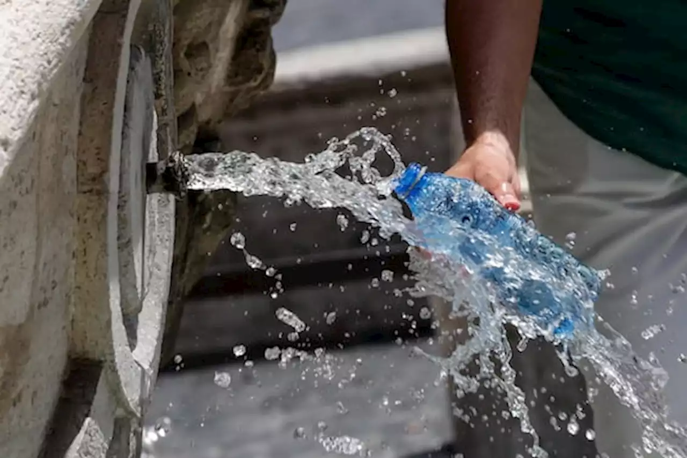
Input: Can you tell how far the blue plastic bottle is from the camera? (in meters) Number only.
Output: 1.69
Input: Is the fountain spout @ 167,176 more than 0.7 metres from where the picture was taken?
Output: yes
Input: What is the distance between the blue plastic bottle @ 502,242 and the fountain spout @ 167,176, measured point to point? (in meters) Number only.
Output: 0.31
Input: need distance the spot at pixel 553,116 to the spot at pixel 606,303
(in meters) Number only.
Output: 0.22
